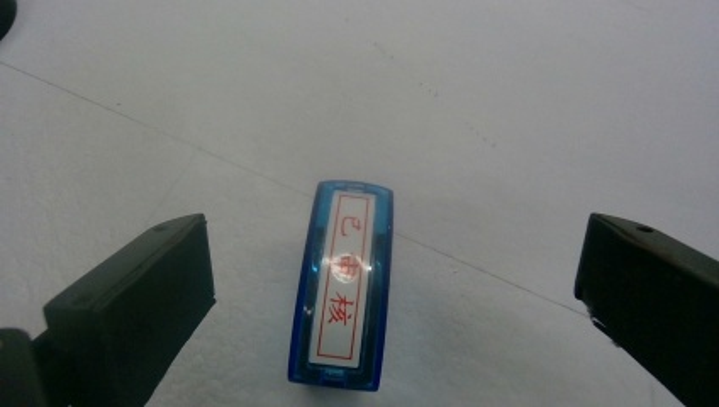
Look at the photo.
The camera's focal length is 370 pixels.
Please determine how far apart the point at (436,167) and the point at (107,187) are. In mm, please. Around 134 millimetres
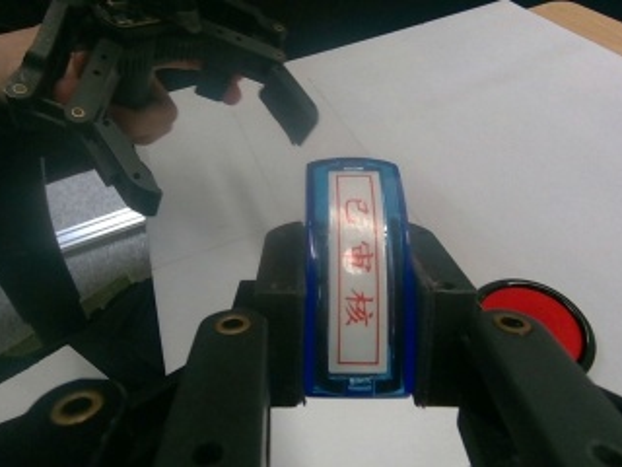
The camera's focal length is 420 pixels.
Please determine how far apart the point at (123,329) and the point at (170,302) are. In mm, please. Around 108 millimetres
